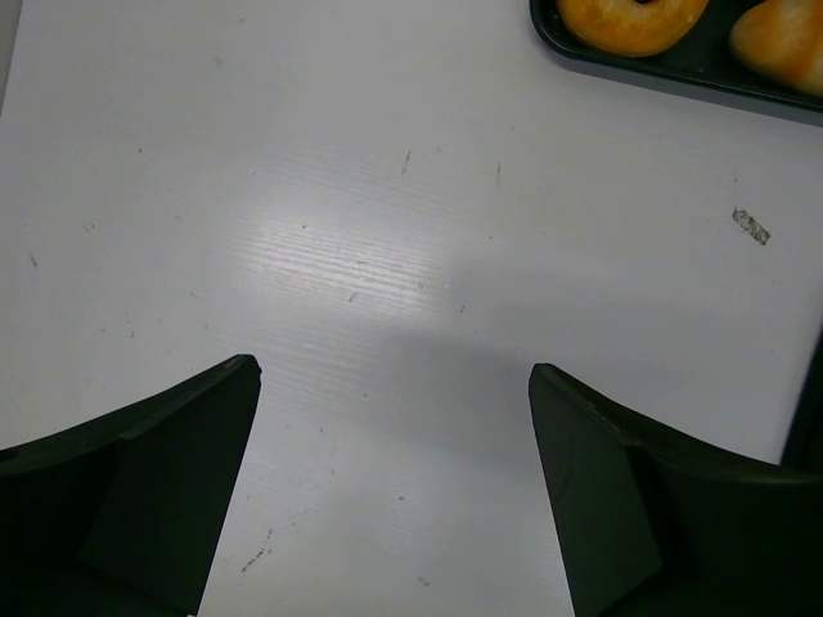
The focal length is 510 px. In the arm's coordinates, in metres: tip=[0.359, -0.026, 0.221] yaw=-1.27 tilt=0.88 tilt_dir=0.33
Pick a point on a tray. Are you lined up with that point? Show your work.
Tray: pixel (668, 72)
Spot straight below the gripper: (416, 337)
Offset right in the picture ≈ 0.159 m
Offset up in the picture ≈ 0.171 m
Picture right, in the arm's axes = (cos(yaw), sin(yaw)) = (cos(-1.27), sin(-1.27)) = (0.296, -0.955)
Picture up, in the arm's axes = (-sin(yaw), cos(yaw)) = (0.955, 0.296)
Move = offset right × picture right + offset up × picture up = 0.159 × (0.296, -0.955) + 0.171 × (0.955, 0.296) = (0.210, -0.101) m
New position = tip + move = (0.359, -0.026) + (0.210, -0.101) = (0.569, -0.127) m
Distance to move = √(0.210² + (-0.101)²) = 0.233 m
Lined up (within 0.02 m)? 0.233 ≥ 0.02, so no
